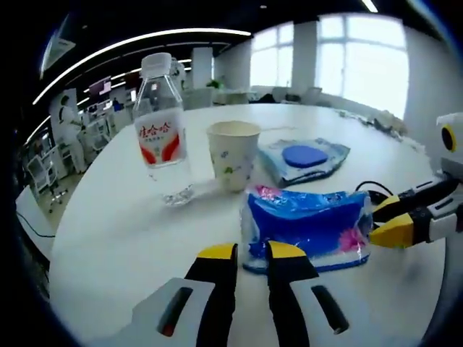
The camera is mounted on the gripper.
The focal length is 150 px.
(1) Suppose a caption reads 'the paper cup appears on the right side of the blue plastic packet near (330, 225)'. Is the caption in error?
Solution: yes
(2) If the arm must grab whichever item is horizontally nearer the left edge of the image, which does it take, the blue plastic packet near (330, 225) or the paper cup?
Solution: the paper cup
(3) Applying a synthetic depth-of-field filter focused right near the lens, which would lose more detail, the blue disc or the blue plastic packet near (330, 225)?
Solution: the blue disc
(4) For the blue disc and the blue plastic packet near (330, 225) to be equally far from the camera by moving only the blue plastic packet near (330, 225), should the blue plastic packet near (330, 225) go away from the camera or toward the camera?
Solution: away from the camera
